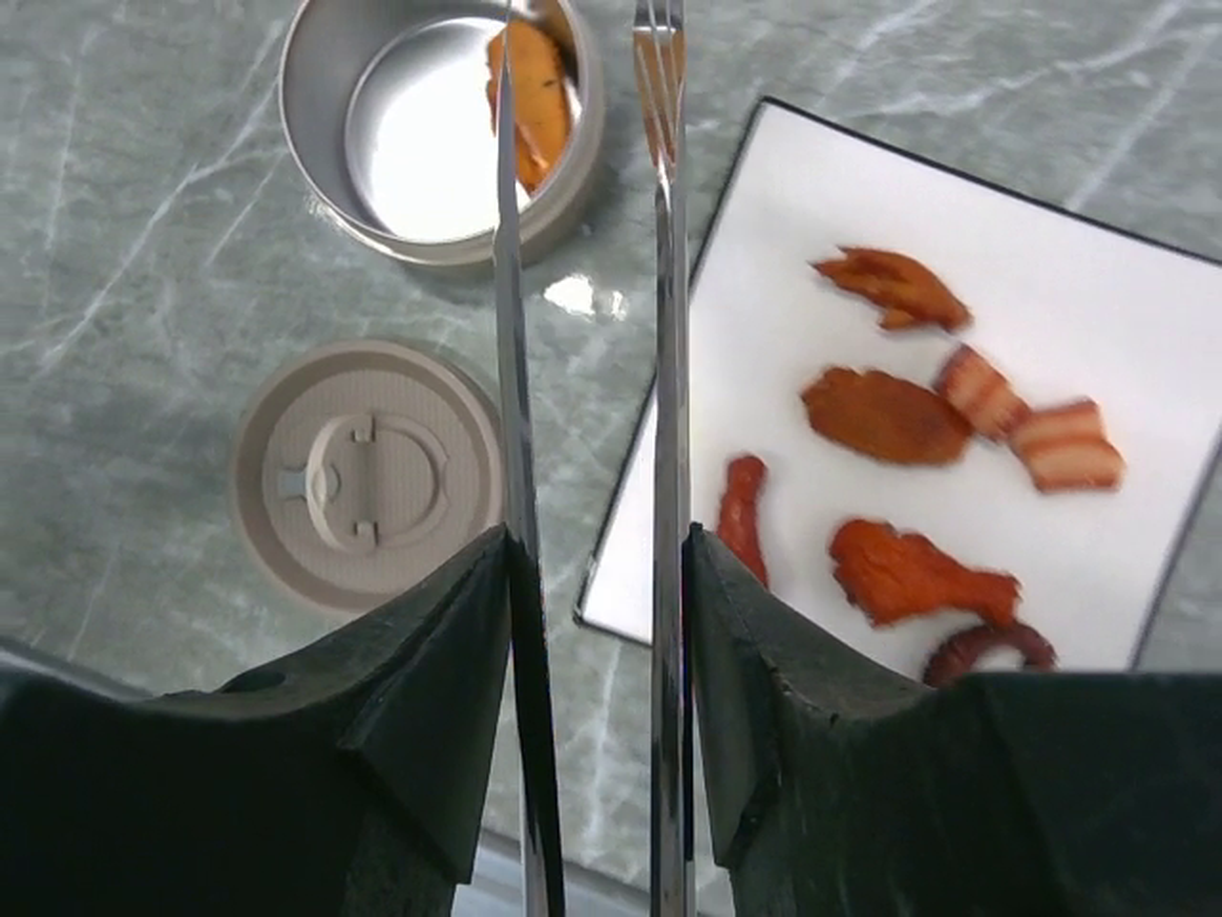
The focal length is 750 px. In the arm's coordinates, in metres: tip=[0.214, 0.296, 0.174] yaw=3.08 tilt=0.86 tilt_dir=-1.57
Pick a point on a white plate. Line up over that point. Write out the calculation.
White plate: pixel (1100, 314)
Where the gripper would land: (642, 495)
Offset right in the picture ≈ 0.178 m
Offset up in the picture ≈ 0.070 m
Picture right, in the arm's axes = (cos(yaw), sin(yaw)) = (cos(3.08), sin(3.08)) = (-0.998, 0.062)
Picture up, in the arm's axes = (-sin(yaw), cos(yaw)) = (-0.062, -0.998)
Move = offset right × picture right + offset up × picture up = 0.178 × (-0.998, 0.062) + 0.070 × (-0.062, -0.998) = (-0.182, -0.059) m
New position = tip + move = (0.214, 0.296) + (-0.182, -0.059) = (0.032, 0.237) m
Distance to move = √((-0.182)² + (-0.059)²) = 0.191 m
Lined up already (within 0.02 m)? 0.191 ≥ 0.02, so no
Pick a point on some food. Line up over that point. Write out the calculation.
Food: pixel (881, 415)
Where the gripper would land: (642, 495)
Offset right in the picture ≈ 0.091 m
Offset up in the picture ≈ 0.031 m
Picture right, in the arm's axes = (cos(yaw), sin(yaw)) = (cos(3.08), sin(3.08)) = (-0.998, 0.062)
Picture up, in the arm's axes = (-sin(yaw), cos(yaw)) = (-0.062, -0.998)
Move = offset right × picture right + offset up × picture up = 0.091 × (-0.998, 0.062) + 0.031 × (-0.062, -0.998) = (-0.093, -0.025) m
New position = tip + move = (0.214, 0.296) + (-0.093, -0.025) = (0.121, 0.271) m
Distance to move = √((-0.093)² + (-0.025)²) = 0.096 m
Lined up already (within 0.02 m)? 0.096 ≥ 0.02, so no
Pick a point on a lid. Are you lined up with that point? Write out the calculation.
Lid: pixel (367, 457)
Where the gripper would land: (642, 495)
Offset right in the picture ≈ -0.110 m
Offset up in the picture ≈ 0.014 m
Picture right, in the arm's axes = (cos(yaw), sin(yaw)) = (cos(3.08), sin(3.08)) = (-0.998, 0.062)
Picture up, in the arm's axes = (-sin(yaw), cos(yaw)) = (-0.062, -0.998)
Move = offset right × picture right + offset up × picture up = -0.110 × (-0.998, 0.062) + 0.014 × (-0.062, -0.998) = (0.109, -0.021) m
New position = tip + move = (0.214, 0.296) + (0.109, -0.021) = (0.323, 0.275) m
Distance to move = √(0.109² + (-0.021)²) = 0.111 m
Lined up (within 0.02 m)? 0.111 ≥ 0.02, so no
